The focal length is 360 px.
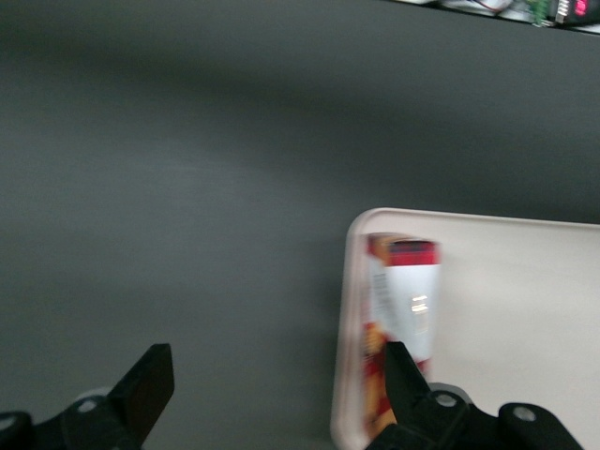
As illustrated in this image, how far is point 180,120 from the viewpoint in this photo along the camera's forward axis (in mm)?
380

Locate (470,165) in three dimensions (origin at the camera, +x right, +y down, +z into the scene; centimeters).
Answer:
(17.4, -6.7, 37.7)

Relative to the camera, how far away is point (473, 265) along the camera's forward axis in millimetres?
376

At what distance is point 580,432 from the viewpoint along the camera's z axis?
0.375 metres

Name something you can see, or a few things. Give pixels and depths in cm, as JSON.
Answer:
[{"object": "tray", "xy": [506, 309], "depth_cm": 37.6}, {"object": "red cookie box", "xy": [403, 300], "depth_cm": 29.2}]

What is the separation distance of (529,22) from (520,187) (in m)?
0.171

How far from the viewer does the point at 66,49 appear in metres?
0.381

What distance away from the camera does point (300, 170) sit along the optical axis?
0.379 m

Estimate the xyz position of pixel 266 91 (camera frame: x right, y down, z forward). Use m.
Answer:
(-0.037, -0.145, 0.379)

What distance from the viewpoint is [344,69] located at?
1.239 ft

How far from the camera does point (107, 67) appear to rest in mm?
380

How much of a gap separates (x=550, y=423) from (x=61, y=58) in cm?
48.7

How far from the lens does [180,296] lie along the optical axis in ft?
1.256

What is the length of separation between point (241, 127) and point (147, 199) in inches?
4.90

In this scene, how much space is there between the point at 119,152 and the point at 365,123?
26.0 cm
